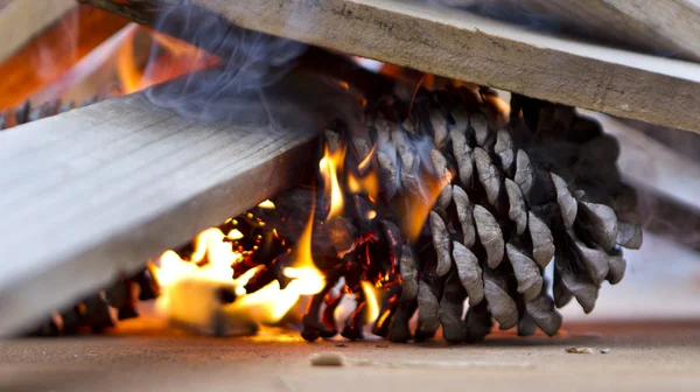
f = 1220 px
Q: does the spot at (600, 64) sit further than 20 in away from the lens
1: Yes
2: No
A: 2
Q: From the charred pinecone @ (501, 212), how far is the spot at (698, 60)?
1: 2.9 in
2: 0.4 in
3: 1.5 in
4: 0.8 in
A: 1
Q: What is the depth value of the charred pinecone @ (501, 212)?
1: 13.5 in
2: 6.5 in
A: 1
